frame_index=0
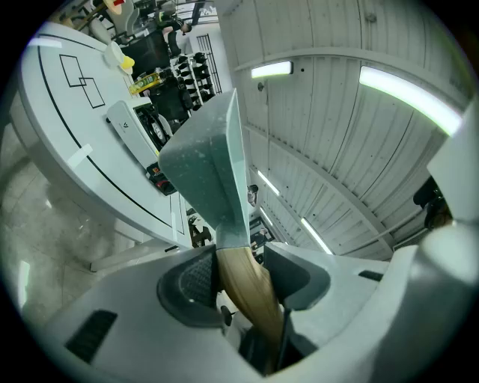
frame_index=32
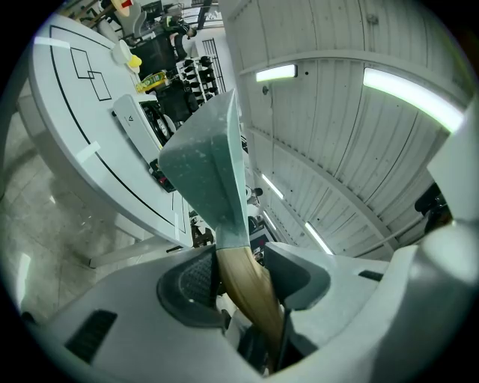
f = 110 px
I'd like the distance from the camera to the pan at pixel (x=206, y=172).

0.06 m

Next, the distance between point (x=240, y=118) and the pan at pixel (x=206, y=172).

4.25 m

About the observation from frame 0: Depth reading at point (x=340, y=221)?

1.85 m

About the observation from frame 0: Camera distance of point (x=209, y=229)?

1.29 m

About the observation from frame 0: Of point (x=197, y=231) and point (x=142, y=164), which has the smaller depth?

Point (x=142, y=164)

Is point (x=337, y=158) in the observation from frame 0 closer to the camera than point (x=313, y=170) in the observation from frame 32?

Yes

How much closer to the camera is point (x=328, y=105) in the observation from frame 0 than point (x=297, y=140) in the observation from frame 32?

1.04 m

